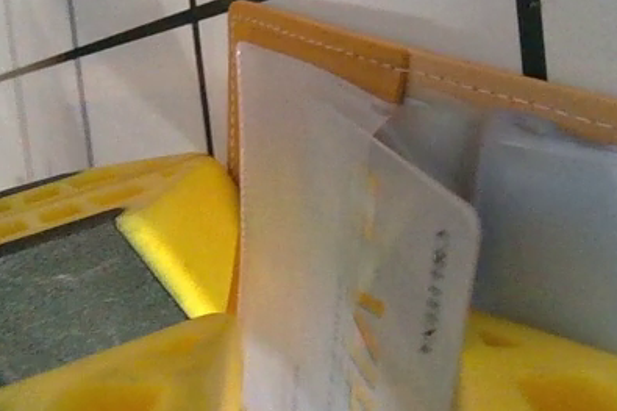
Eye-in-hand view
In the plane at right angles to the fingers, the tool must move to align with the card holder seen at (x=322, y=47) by 0.1 inches to the left and 1.2 inches up.
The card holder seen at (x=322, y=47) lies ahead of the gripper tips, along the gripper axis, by 1.8 inches.
